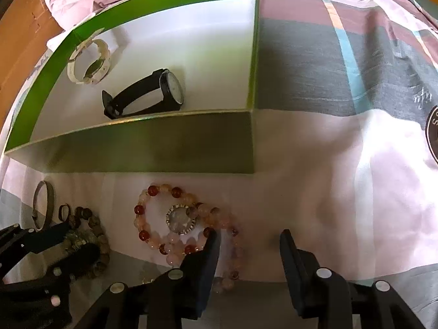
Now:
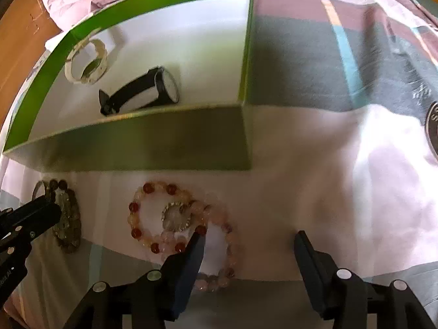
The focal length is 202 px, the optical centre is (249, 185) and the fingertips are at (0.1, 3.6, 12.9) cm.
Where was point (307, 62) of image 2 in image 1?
[310, 66]
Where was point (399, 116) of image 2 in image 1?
[401, 121]
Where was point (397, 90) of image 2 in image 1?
[399, 95]
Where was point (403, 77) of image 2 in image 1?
[404, 81]
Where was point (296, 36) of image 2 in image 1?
[299, 40]
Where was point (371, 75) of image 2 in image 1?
[373, 80]
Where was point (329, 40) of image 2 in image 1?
[331, 43]
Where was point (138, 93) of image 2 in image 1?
[142, 94]
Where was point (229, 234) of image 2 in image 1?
[235, 236]
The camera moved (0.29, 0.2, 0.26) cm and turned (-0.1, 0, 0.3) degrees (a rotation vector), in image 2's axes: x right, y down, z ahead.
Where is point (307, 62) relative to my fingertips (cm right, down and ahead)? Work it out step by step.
Match in image 1: (310, 66)
Lens distortion: too large to triangulate
Estimated depth ≈ 16.1 cm
Right of the camera ≈ 5.5 cm
Down from the camera ≈ -11.7 cm
Offset = (right, down, depth) − fingertips = (5.5, -11.7, 16.1) − (0.1, 3.6, 12.9) = (5.4, -15.3, 3.2) cm
Would the fingertips close on that exact spot? no
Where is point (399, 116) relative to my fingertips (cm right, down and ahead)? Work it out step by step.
Match in image 1: (401, 121)
Lens distortion: too large to triangulate
Estimated depth ≈ 13.5 cm
Right of the camera ≈ 13.3 cm
Down from the camera ≈ -6.1 cm
Offset = (right, down, depth) − fingertips = (13.3, -6.1, 13.5) − (0.1, 3.6, 12.9) = (13.2, -9.7, 0.6) cm
Would the fingertips close on that exact spot? no
